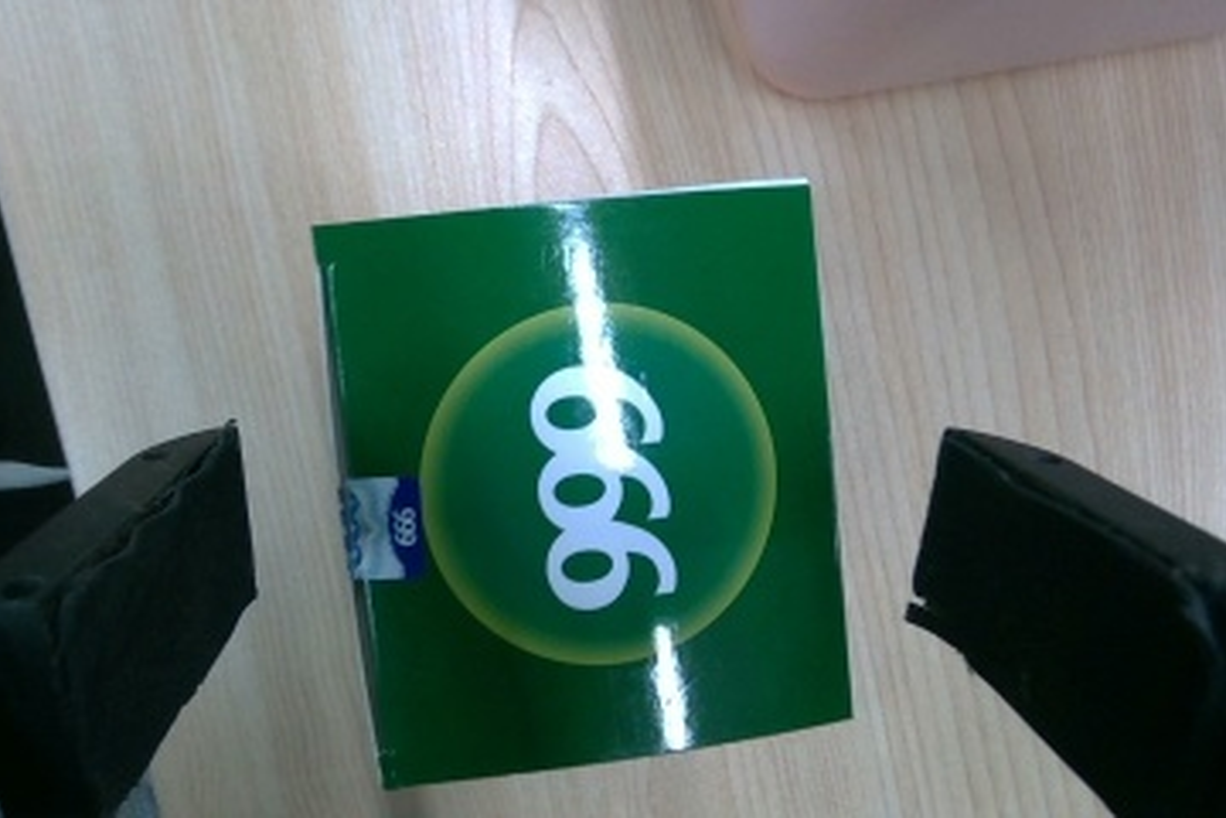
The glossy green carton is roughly 7.4 cm across.
